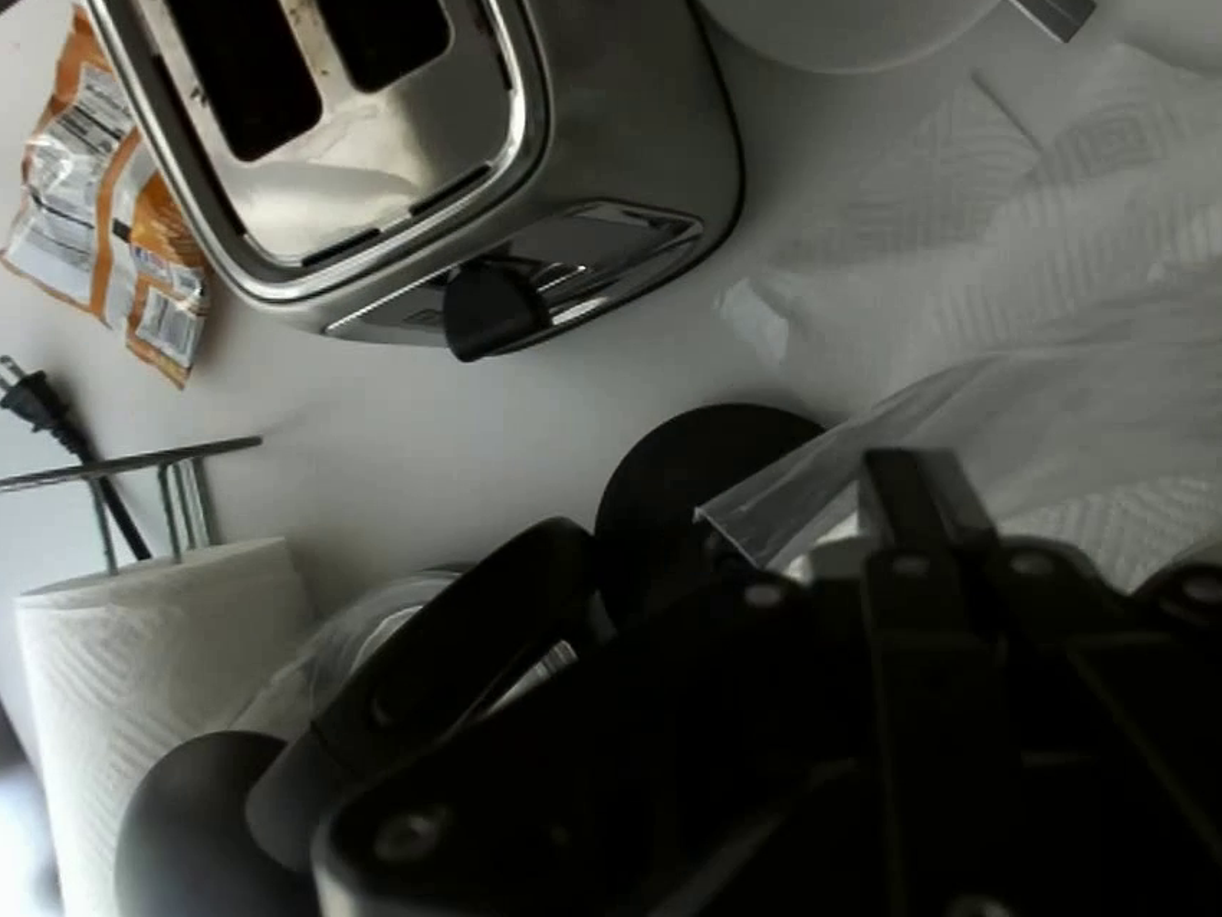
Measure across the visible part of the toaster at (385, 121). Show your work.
Physical size ~ 22.5 cm
Opposite edges: (140, 121), (731, 121)
Size in the image = 731 - 140 = 591 px
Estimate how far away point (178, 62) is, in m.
0.35
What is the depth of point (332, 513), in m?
0.56
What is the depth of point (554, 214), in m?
0.35
